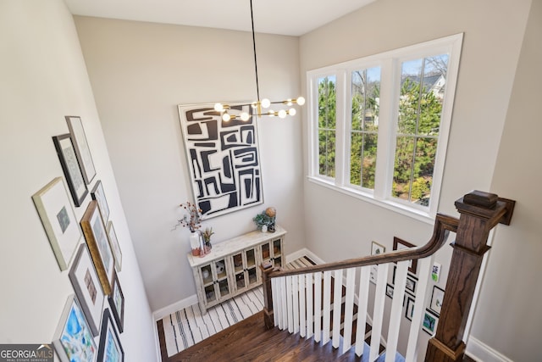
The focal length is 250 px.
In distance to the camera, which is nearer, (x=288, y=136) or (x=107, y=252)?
(x=107, y=252)

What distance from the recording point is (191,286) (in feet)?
11.3

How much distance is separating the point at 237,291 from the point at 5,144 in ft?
10.8

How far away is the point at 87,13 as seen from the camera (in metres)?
2.23

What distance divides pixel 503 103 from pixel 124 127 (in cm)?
332

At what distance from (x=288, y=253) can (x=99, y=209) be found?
3.23 m

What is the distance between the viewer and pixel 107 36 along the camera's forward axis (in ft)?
7.83

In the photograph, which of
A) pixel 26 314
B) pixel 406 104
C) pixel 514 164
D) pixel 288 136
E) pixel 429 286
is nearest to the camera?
pixel 26 314

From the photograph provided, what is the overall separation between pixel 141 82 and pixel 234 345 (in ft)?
9.85

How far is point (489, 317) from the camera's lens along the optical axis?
5.44ft

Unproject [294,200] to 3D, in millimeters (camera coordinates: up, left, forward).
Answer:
(-320, -382, 4051)

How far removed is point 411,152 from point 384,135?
1.03 ft

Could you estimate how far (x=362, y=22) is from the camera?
8.46 ft

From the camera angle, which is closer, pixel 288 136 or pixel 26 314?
pixel 26 314

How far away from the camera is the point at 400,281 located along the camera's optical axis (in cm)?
115

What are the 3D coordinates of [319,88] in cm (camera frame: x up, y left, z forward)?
(129, -68, 346)

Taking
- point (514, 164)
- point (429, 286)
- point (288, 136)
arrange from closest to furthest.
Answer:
point (429, 286)
point (514, 164)
point (288, 136)

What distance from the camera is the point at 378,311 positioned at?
1.30 m

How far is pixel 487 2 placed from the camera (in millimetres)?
1701

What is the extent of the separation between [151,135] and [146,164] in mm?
340

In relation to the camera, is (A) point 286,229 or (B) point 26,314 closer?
(B) point 26,314

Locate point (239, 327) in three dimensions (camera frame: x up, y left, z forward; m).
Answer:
(-1.80, 0.39, 3.03)

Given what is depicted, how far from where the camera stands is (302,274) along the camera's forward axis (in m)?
1.99
